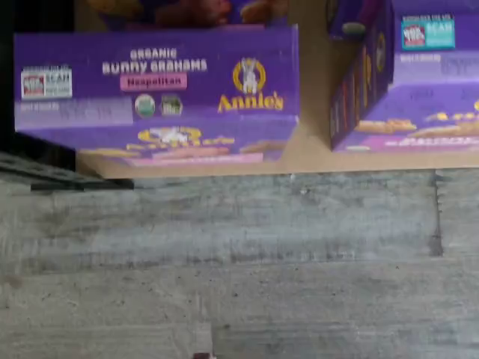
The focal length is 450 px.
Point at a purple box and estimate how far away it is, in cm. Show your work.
Pixel: (206, 96)
Edge pixels: (16, 102), (298, 93)
Size in the image = √((298 − 16)² + (102 − 93)²) = 282 px
Physical size ≈ 13.4 cm
Depth = focal length × physical size ÷ size in the image = 450 × 13.4 ÷ 282 = 21.4 cm
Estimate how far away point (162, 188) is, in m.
0.488
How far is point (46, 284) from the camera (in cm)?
48.4
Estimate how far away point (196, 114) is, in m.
0.214
